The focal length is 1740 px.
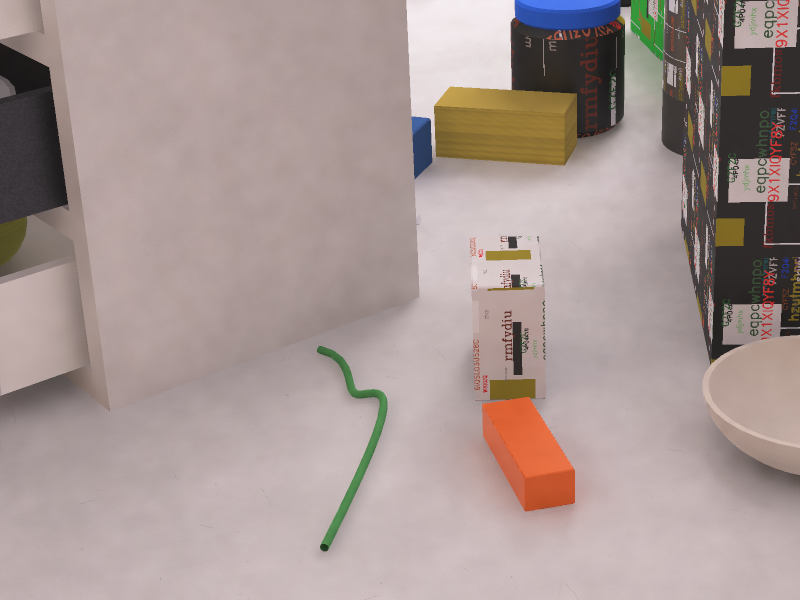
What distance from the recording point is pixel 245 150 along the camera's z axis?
36.38 inches

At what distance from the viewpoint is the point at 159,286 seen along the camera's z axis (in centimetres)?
91.9

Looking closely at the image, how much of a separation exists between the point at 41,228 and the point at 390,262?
242mm

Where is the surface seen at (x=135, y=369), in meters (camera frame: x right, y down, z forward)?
(-0.141, 0.037, 0.927)

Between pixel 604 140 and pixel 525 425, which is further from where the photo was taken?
pixel 604 140

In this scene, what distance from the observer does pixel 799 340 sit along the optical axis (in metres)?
0.90

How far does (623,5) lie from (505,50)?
0.507ft

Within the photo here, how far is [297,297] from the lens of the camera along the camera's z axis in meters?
0.98

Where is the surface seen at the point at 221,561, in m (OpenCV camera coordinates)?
(-0.081, 0.119, 0.795)

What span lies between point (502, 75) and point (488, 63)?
0.110 feet

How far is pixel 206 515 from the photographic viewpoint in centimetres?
83.0

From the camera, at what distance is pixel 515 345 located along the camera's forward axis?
2.963 ft

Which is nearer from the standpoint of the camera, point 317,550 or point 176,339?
point 317,550

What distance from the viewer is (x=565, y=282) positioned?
1.04 m

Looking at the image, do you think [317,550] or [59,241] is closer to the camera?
[317,550]

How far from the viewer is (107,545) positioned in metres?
0.81

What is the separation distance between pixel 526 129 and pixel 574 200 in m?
0.08
